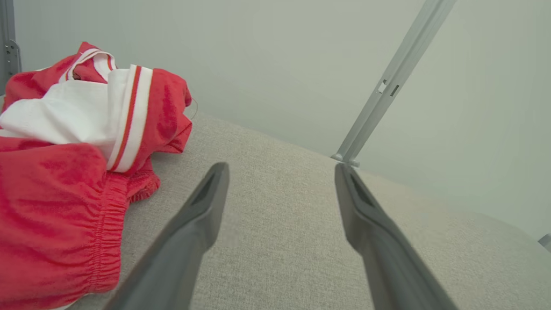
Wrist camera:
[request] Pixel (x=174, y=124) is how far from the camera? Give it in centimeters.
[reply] 21.9 centimeters.
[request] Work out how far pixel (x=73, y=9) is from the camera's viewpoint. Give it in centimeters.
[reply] 62.6 centimeters.
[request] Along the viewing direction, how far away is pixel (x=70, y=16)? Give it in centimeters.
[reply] 63.4 centimeters.
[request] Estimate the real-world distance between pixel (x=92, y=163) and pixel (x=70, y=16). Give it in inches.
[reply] 27.0 inches.
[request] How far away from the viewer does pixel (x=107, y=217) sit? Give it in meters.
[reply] 0.172 meters.
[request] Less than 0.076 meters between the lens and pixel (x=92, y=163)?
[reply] No.
